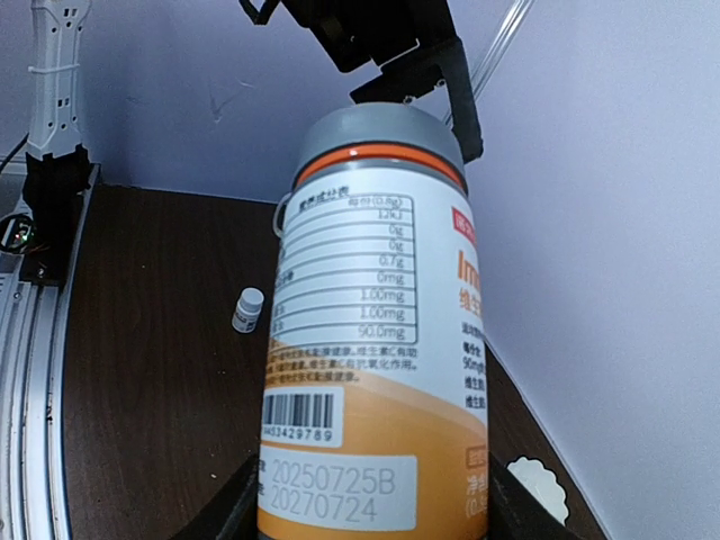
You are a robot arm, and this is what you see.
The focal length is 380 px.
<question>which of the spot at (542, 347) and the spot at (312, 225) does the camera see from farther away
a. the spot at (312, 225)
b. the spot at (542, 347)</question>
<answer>b. the spot at (542, 347)</answer>
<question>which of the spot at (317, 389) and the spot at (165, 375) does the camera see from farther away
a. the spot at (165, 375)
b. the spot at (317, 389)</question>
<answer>a. the spot at (165, 375)</answer>
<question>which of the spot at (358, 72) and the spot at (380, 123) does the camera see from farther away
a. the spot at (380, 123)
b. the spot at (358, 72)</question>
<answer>b. the spot at (358, 72)</answer>
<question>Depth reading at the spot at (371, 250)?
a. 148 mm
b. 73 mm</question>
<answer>b. 73 mm</answer>
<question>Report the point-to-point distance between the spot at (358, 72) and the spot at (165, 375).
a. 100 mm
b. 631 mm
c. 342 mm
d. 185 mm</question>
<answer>b. 631 mm</answer>
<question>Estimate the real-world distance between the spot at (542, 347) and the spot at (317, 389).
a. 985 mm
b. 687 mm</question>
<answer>b. 687 mm</answer>
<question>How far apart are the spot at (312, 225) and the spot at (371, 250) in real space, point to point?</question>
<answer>16 mm.</answer>
